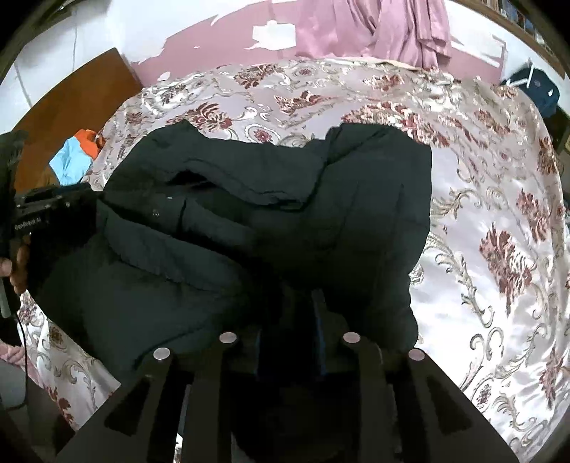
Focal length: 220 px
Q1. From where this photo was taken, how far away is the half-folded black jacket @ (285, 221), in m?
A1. 0.214 meters

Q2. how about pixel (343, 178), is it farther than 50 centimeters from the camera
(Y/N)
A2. N

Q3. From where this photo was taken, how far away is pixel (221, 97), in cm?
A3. 47.3 centimeters

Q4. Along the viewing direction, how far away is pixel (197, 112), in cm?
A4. 43.9 centimeters

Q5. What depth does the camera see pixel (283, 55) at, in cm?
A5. 77.2 centimeters

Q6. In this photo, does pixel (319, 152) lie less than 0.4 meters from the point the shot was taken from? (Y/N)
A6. Y

